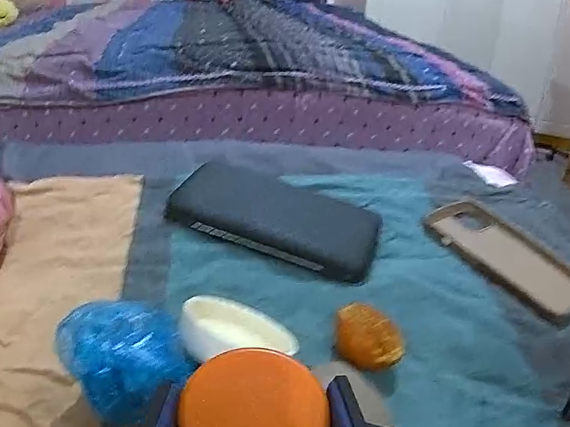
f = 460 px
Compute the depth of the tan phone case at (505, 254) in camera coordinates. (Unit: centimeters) 33.6 cm
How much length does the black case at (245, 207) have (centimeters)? 15.2 cm
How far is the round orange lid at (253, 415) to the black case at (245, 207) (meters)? 0.244 m
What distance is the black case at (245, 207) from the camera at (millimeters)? 334 mm
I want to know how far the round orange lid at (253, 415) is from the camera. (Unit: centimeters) 10.6 cm
